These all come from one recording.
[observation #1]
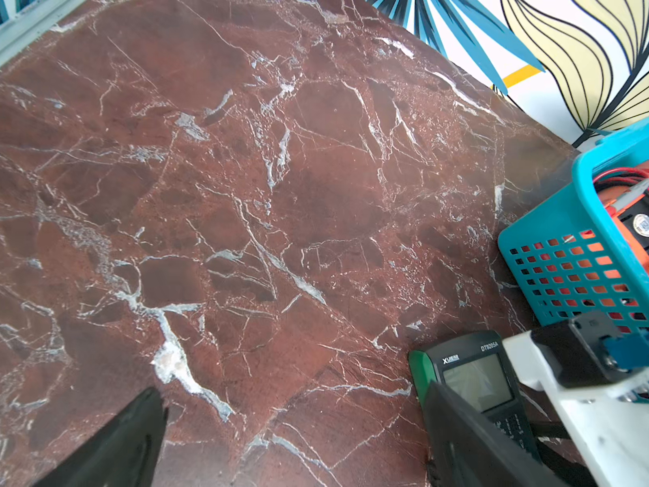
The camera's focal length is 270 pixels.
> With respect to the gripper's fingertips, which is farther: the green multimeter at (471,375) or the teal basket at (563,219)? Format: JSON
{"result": "teal basket"}
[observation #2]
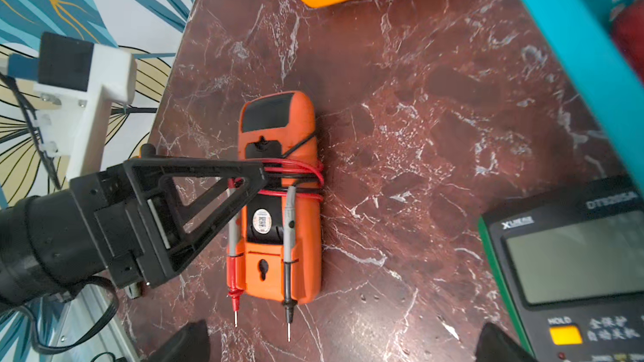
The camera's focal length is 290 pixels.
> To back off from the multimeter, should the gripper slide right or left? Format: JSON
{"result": "left"}
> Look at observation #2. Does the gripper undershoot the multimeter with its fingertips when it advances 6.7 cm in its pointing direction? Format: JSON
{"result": false}
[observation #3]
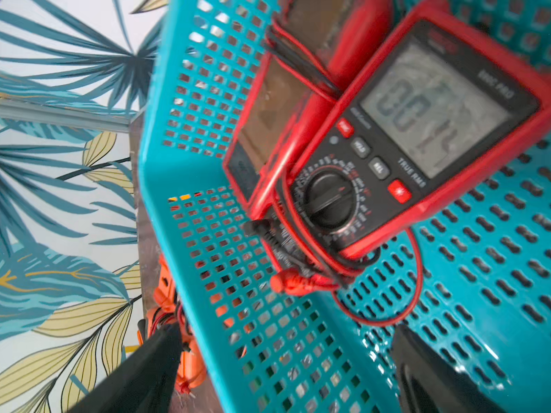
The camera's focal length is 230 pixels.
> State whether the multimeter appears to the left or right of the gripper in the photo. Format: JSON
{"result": "right"}
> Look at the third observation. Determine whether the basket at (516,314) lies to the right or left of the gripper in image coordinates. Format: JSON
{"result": "right"}
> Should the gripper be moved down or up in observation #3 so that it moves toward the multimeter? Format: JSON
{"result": "up"}
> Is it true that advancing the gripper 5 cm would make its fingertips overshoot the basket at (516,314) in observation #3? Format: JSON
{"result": true}
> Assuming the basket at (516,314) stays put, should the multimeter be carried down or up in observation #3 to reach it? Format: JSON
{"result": "down"}
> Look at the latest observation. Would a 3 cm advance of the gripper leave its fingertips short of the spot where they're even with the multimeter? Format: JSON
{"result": true}
